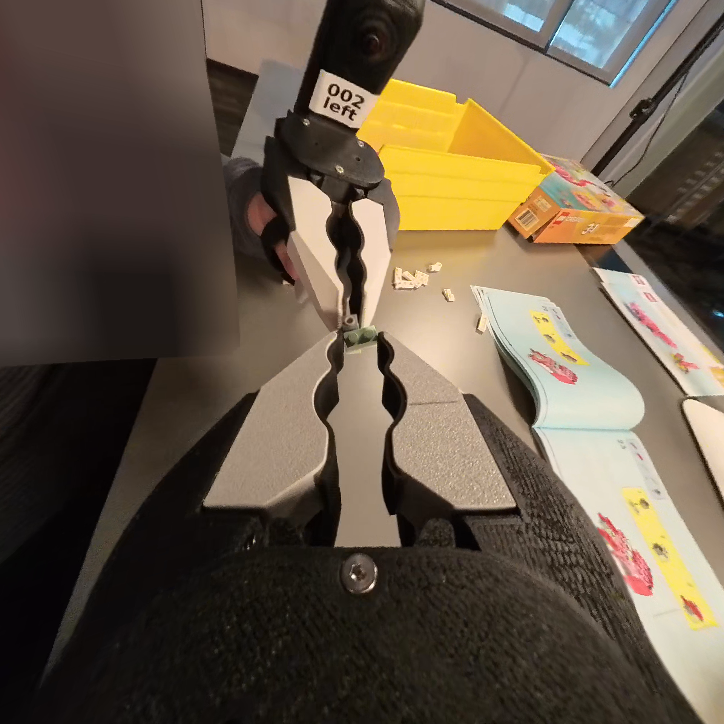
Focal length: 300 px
**Question:** How far off is the pale green two-stud brick seen at (361, 341) from point (504, 30)? Measure in millimetres. No need to be exact.
**Answer:** Just about 3330 mm.

**Question:** What's the z-distance of the pale green two-stud brick seen at (361, 341) from the camera? Measure in millimetres. No need to be exact.
**Answer:** About 155 mm.

**Question:** How distant is point (628, 526) from point (531, 98)? Measure in millimetres. No need to be exact.
**Answer:** Best guess: 3497 mm.

**Question:** Between point (628, 526) and point (531, 98), what's closest to the camera?
**Answer:** Point (628, 526) is closer to the camera.

**Question:** So how far away from us is point (22, 642) in this picture? Measure in millimetres. No need to be exact.
**Answer:** Its depth is about 168 mm.

**Question:** what's the real distance point (22, 642) to point (62, 480)
Measure in millimetres. No need to be exact.
**Answer:** 84 mm

**Question:** What distance separates point (483, 85) from the camera? Measure in millimetres. No need to be exact.
**Answer:** It's about 2451 mm away.

**Question:** Point (62, 480) is it farther from camera than point (135, 414)?
**Answer:** nope

